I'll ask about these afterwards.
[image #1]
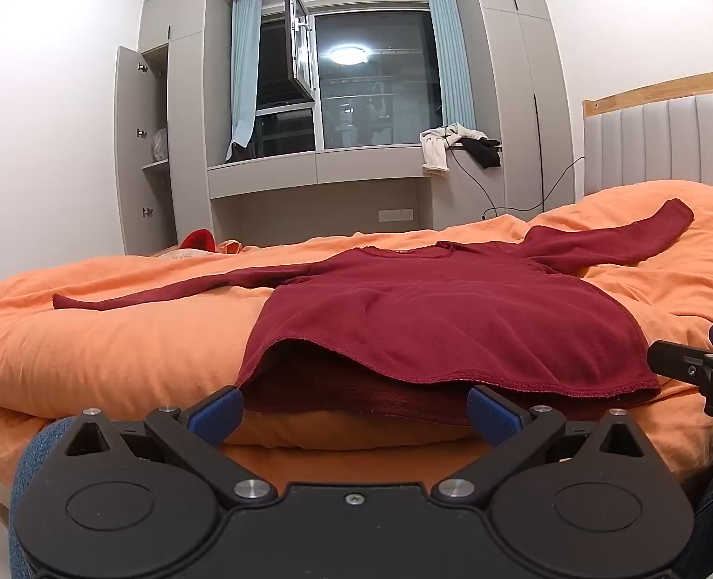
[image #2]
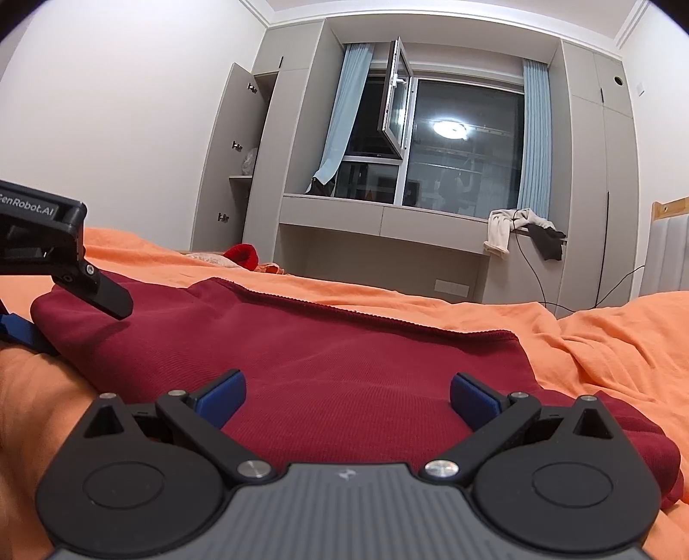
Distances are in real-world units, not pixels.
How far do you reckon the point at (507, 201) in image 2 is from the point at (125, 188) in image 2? The straight-line distance between the point at (507, 201) in image 2 and the point at (125, 188) in image 2 is 9.5 ft.
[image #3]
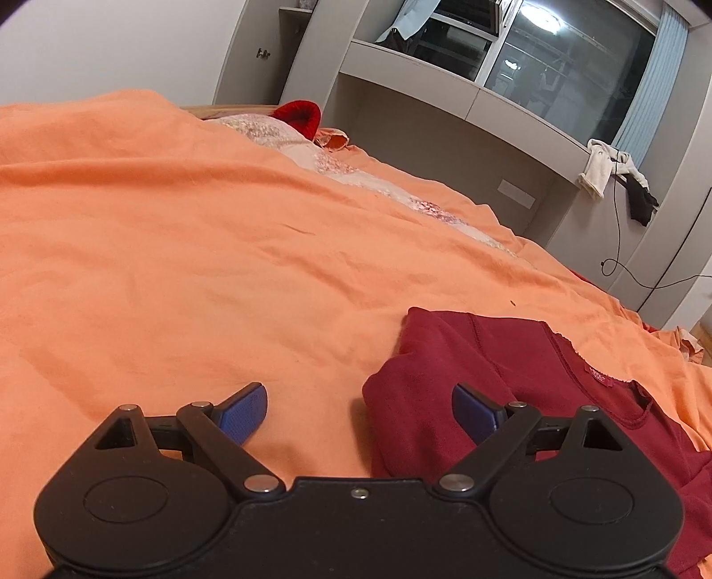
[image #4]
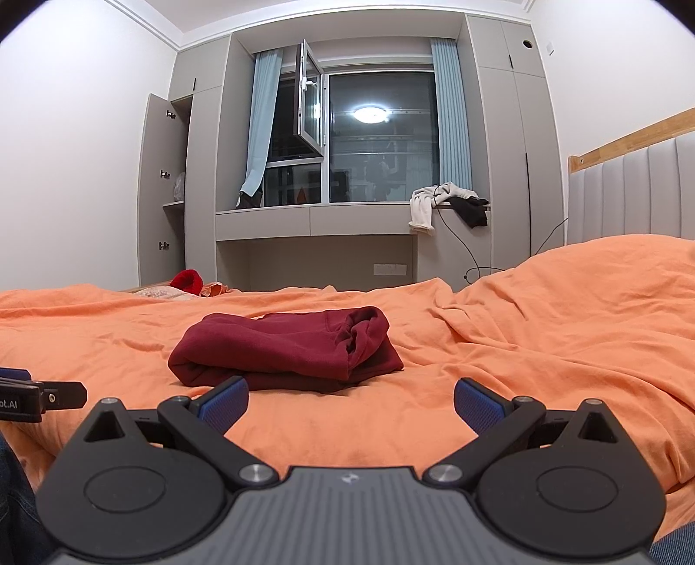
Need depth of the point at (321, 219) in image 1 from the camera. The distance between the lens and the point at (321, 219) in image 1 is 8.5 ft.
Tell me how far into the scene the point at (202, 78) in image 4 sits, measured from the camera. The depth of the point at (202, 78) in image 4 is 6.3 ft.
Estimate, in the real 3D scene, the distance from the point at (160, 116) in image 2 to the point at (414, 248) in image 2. The straight-line distance between the point at (160, 116) in image 2 and the point at (414, 248) in image 2 is 6.7 ft.
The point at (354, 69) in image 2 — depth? From the lens, the point at (354, 69) in image 2 is about 7.4 ft away.
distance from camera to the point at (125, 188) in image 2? The range from the camera to the point at (125, 188) in image 2 is 4.8 ft.
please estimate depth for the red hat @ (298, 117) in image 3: The image puts the red hat @ (298, 117) in image 3 at a depth of 3.2 ft.
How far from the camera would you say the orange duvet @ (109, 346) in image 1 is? The z-distance from the camera to the orange duvet @ (109, 346) in image 1 is 0.9 ft.
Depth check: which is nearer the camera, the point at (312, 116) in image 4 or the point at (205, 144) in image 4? Of the point at (312, 116) in image 4 and the point at (205, 144) in image 4, the lower depth value goes to the point at (205, 144) in image 4.
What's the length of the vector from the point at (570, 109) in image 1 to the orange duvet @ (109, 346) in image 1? In the real scene, the point at (570, 109) in image 1 and the orange duvet @ (109, 346) in image 1 are separated by 8.6 ft, point to point.
